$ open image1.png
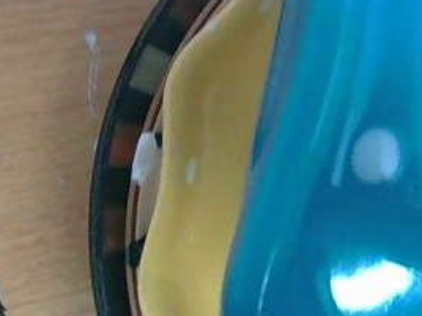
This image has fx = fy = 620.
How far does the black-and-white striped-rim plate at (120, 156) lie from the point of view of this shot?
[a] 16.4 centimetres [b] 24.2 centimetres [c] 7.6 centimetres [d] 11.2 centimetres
a
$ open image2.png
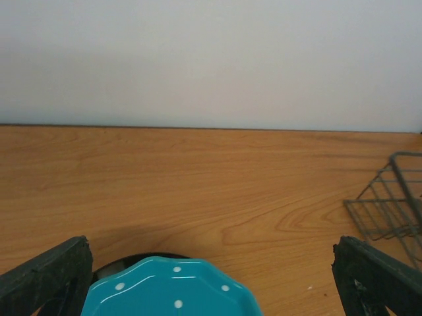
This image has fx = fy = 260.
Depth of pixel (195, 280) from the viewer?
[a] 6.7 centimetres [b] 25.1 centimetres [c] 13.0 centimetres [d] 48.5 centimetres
b
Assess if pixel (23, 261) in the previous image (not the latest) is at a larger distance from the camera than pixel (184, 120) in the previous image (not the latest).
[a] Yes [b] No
a
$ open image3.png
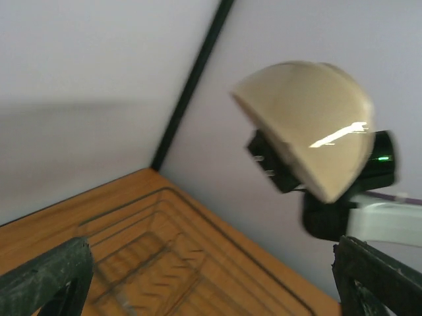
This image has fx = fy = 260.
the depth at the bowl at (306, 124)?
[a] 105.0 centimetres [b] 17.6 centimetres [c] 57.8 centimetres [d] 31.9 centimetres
b
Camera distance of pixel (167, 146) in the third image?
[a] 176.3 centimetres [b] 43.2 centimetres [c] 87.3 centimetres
c
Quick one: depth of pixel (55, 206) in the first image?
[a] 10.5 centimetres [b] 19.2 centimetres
b
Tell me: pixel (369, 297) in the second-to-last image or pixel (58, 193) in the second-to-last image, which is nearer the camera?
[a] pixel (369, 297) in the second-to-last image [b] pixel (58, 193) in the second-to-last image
a
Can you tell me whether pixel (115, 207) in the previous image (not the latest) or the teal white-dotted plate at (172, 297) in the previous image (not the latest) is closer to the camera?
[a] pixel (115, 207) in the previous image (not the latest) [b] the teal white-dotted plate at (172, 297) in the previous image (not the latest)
b
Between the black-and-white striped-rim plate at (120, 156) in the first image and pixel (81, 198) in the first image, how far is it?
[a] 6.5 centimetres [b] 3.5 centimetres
b
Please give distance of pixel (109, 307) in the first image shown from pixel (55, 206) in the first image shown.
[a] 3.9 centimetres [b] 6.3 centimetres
a
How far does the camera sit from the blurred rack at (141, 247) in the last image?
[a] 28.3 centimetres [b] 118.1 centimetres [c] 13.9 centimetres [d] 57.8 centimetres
d
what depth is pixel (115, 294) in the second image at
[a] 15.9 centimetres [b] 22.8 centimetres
b
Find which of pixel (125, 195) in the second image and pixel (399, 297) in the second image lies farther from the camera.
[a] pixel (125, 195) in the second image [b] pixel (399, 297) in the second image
a
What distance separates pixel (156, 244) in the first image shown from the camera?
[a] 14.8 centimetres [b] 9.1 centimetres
a
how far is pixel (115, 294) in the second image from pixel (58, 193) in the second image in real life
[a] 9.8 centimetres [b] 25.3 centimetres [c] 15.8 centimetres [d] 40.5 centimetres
c
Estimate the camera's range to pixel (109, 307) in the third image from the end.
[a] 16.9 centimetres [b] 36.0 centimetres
a
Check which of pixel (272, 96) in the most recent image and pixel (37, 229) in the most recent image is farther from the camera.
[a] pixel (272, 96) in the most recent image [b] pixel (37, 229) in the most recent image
b
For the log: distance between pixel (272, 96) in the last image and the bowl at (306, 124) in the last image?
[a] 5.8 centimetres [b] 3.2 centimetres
b
